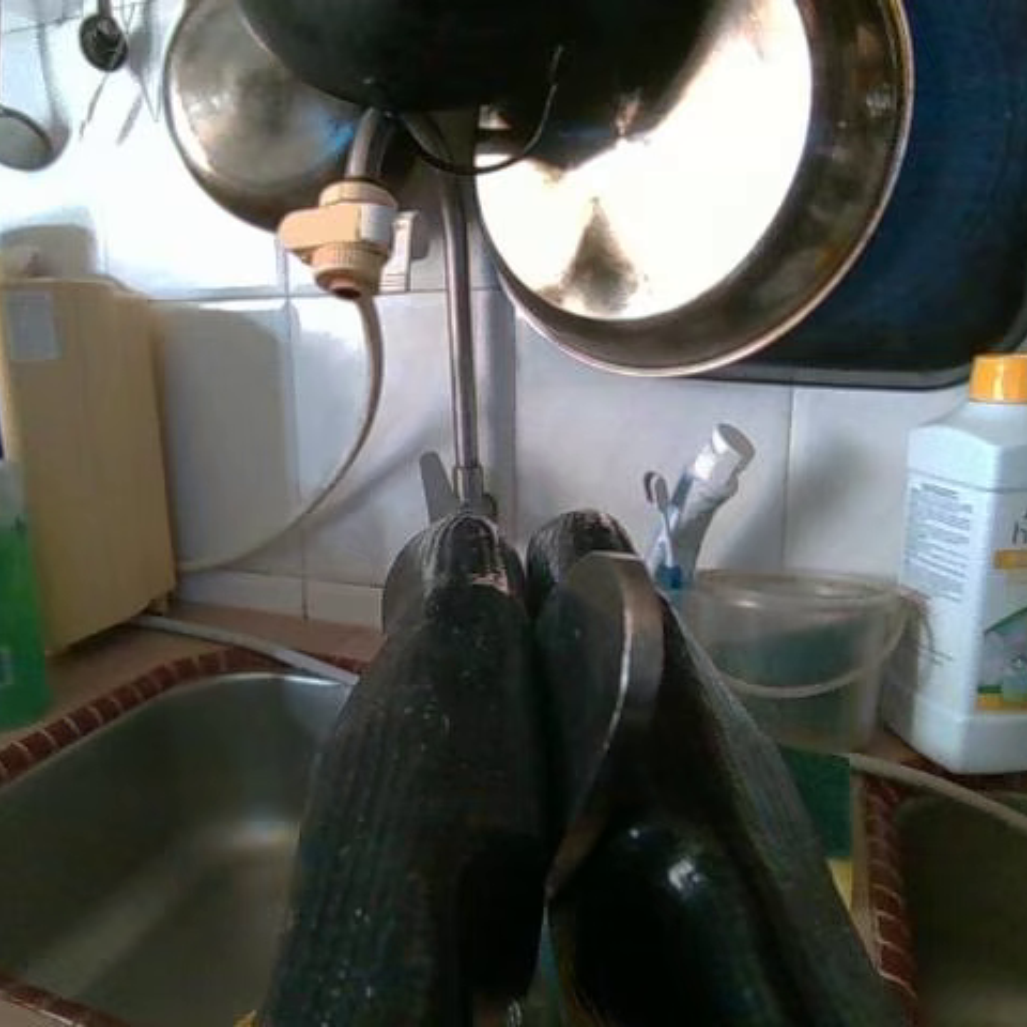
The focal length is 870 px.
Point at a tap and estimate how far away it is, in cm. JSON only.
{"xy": [458, 343], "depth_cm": 60.7}
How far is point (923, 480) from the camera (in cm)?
47.9
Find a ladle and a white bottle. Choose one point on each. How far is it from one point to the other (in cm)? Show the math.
Ladle: pixel (16, 118), depth: about 74.2 cm
White bottle: pixel (1002, 578), depth: about 44.0 cm
Gap across the image: about 74.8 cm
Depth gap = 74.2 - 44.0 = 30.2 cm
Distance = sqrt(gap across the image^2 + depth gap^2) = sqrt(74.8^2 + 30.2^2) = 80.7 cm
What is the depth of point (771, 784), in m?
0.065
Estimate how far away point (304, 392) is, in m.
0.702
